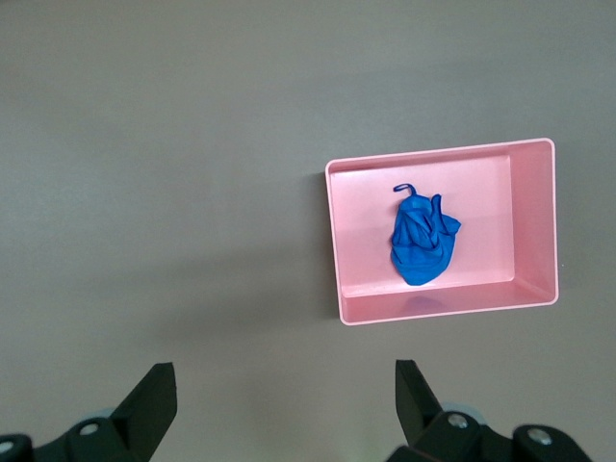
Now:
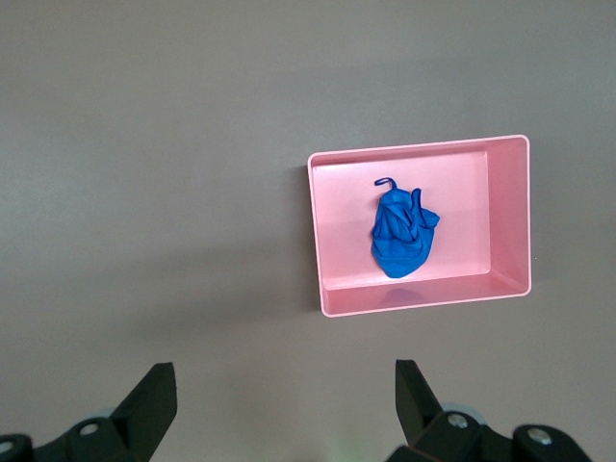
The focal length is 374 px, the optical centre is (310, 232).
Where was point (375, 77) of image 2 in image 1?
[393, 82]
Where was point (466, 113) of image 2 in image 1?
[487, 116]
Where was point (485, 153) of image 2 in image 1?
[508, 157]
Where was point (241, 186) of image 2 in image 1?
[259, 193]
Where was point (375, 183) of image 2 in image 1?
[394, 189]
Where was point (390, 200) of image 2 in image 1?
[409, 206]
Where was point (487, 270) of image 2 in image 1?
[511, 278]
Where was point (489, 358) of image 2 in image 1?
[514, 369]
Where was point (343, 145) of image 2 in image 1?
[361, 152]
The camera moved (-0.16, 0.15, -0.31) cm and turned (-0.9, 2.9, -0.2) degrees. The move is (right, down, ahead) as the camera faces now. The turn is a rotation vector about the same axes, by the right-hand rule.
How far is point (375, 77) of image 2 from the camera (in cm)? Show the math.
In image 1: (393, 82)
Lens distortion: small
Corrected for the turn = (393, 82) rotated by (0.9, -2.9, 0.2) degrees = (374, 77)
Disparity in x = 374 - 375 = -1 px, too small to triangulate
Depth by eye ≈ 60.0 cm
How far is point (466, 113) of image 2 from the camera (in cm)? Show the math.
In image 1: (487, 116)
Lens distortion: small
Corrected for the turn = (487, 116) rotated by (0.9, -2.9, 0.2) degrees = (466, 113)
Disparity in x = 466 - 466 = 0 px, too small to triangulate
Depth by eye ≈ 61.4 cm
